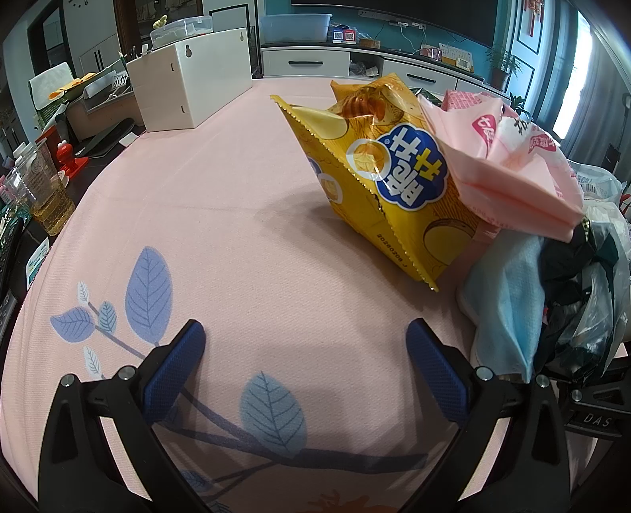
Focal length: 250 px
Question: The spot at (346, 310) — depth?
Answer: 5.0in.

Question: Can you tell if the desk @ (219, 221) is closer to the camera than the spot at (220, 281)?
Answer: No.

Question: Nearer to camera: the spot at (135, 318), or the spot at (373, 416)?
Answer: The spot at (373, 416).

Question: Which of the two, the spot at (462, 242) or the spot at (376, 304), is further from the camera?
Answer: The spot at (376, 304).

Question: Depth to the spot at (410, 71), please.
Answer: 50.2in.

